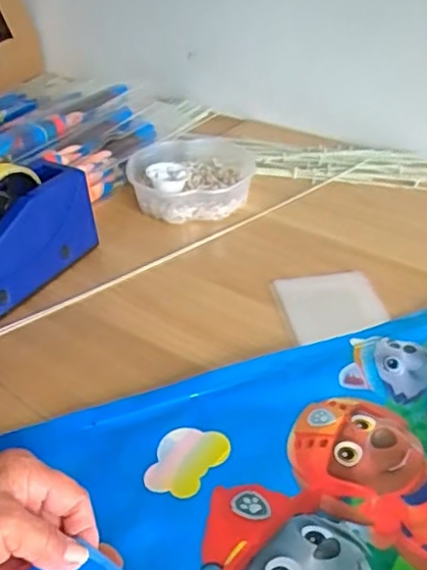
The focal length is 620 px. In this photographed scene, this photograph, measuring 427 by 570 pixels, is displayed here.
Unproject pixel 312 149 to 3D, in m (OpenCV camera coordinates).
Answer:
(0.137, -0.188, 0.873)

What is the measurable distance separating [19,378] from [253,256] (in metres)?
0.278

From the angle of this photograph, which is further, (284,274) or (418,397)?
(284,274)

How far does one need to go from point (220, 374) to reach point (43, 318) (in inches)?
7.75

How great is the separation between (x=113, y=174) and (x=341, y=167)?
0.301 m

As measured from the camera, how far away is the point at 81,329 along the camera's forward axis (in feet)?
1.958

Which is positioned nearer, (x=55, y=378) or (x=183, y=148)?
(x=55, y=378)

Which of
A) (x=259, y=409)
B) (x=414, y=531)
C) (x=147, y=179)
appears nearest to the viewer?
(x=414, y=531)

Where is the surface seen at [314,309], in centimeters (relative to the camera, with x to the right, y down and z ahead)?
(9.5, 2.3, 59.1)

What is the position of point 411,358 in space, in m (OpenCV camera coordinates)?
(0.169, 0.063, 0.535)

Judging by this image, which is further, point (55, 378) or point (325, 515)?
point (55, 378)

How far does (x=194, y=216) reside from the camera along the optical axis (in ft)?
2.431

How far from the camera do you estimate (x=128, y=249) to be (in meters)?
0.715

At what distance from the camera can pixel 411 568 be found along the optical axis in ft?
1.250

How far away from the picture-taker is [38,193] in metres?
0.611

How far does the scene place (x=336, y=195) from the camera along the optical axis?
0.795 m

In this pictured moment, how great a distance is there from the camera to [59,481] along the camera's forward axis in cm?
35.9

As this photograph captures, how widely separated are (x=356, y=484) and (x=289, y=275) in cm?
26.7

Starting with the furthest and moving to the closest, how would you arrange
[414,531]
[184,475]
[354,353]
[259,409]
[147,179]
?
[147,179] > [354,353] > [259,409] > [184,475] > [414,531]

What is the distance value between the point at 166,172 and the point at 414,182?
0.318 m

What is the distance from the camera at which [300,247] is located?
0.702m

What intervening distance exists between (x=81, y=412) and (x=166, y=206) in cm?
31.9

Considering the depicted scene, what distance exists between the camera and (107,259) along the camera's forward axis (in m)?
0.693
